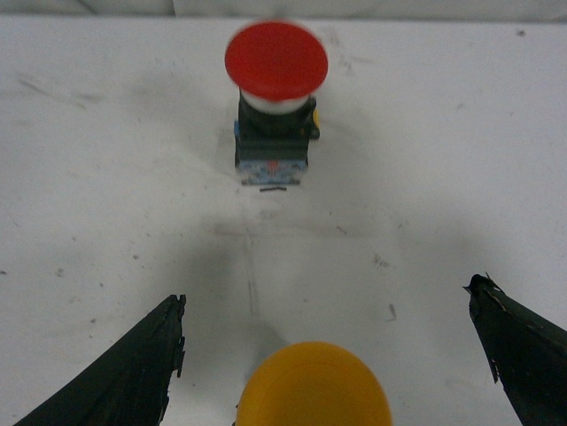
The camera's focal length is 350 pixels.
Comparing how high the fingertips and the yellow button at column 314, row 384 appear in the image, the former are higher.
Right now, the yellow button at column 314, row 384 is 0.023 metres from the gripper tips.
